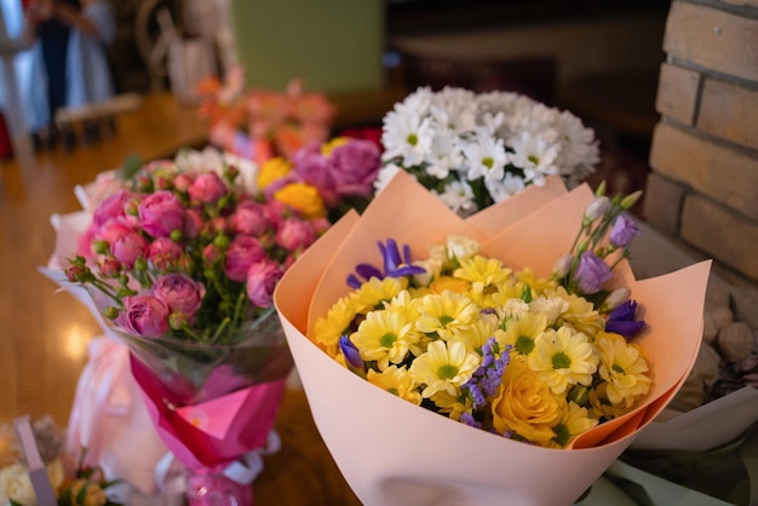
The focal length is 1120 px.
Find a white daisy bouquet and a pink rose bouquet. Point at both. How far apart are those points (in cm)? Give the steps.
White daisy bouquet: pixel (482, 145), depth ≈ 118.1 cm
Pink rose bouquet: pixel (193, 299), depth ≈ 111.4 cm
Offset across the image ≈ 33.6 cm
Depth offset = 118.1 - 111.4 = 6.7 cm
Straight-line distance = √(offset across the image² + depth offset²) = √(33.6² + 6.7²) = 34.3 cm
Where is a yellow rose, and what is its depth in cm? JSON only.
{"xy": [526, 404], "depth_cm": 95.7}
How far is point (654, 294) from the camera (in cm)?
106.3
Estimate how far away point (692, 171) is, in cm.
134.1
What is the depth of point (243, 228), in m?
1.187
